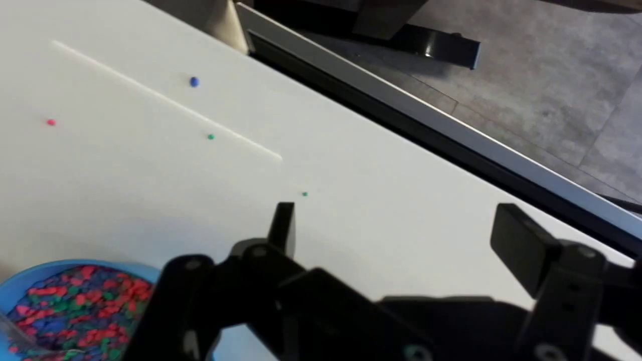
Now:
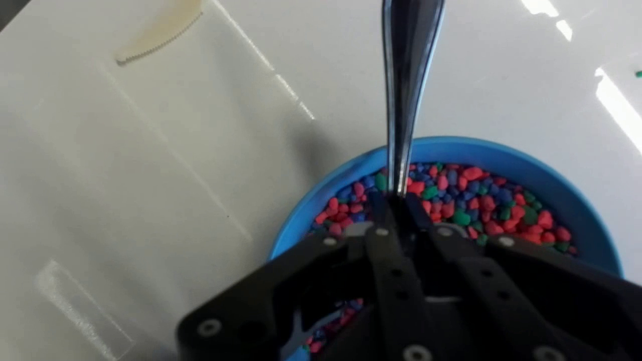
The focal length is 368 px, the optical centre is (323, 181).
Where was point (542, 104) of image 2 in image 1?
[157, 182]
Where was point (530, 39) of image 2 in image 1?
[125, 143]
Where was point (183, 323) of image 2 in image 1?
on the gripper
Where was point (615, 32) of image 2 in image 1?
[179, 116]
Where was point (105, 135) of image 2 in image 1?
out of view
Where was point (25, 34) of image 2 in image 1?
out of view
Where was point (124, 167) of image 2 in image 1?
out of view
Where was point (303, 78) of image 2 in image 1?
out of view
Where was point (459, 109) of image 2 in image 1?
[104, 208]
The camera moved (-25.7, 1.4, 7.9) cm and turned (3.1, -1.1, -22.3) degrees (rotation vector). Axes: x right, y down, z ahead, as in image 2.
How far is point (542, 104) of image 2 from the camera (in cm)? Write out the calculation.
In image 1: (157, 182)
Lens distortion: small
Corrected for the turn = (157, 182) rotated by (-3.1, 1.1, 22.3) degrees = (174, 140)
Disparity in x = 174 - 542 = -368 px
Pixels from centre = 174 - 323 = -149 px
Depth = (focal length * move right - pixels from centre * move ahead) / disparity = (368 * (-25.7) - (-149) * 7.9) / (-368) = (-9457.6 - (-1177.1)) / (-368) = -8280.5 / (-368) = 22.5 cm
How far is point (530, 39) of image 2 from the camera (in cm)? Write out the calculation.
In image 1: (125, 143)
Lens distortion: small
Corrected for the turn = (125, 143) rotated by (-3.1, 1.1, 22.3) degrees = (160, 93)
Disparity in x = 160 - 530 = -370 px
Pixels from centre = 160 - 323 = -163 px
Depth = (focal length * move right - pixels from centre * move ahead) / disparity = (368 * (-25.7) - (-163) * 7.9) / (-370) = (-9457.6 - (-1287.7)) / (-370) = -8169.9 / (-370) = 22.1 cm
